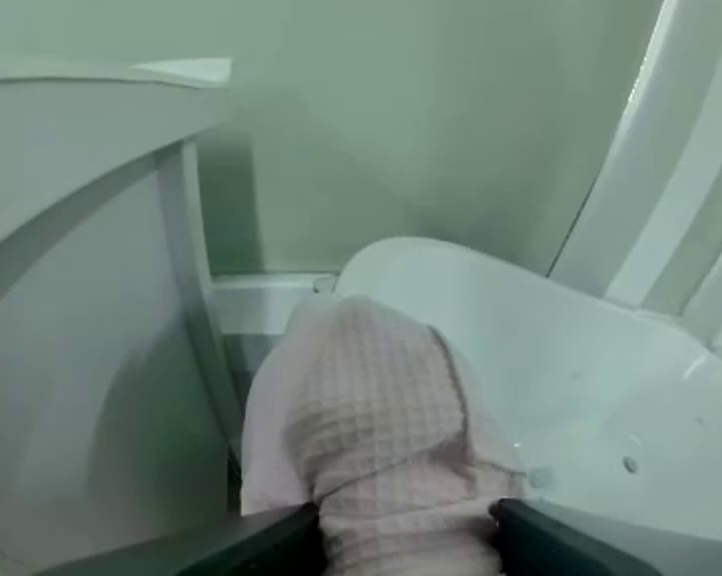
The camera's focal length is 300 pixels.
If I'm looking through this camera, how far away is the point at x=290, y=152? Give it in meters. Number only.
0.550

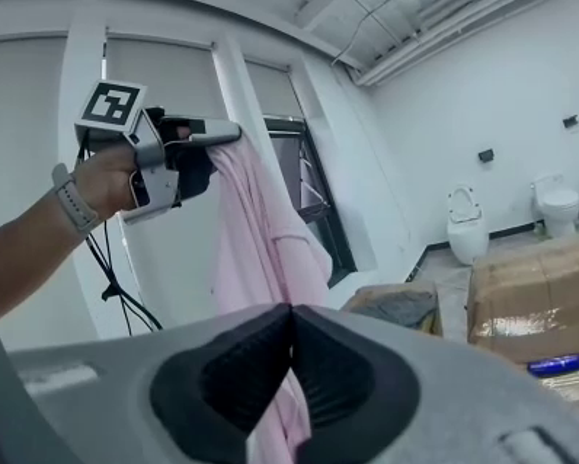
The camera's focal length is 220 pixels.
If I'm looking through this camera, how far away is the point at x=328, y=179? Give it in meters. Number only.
2.047

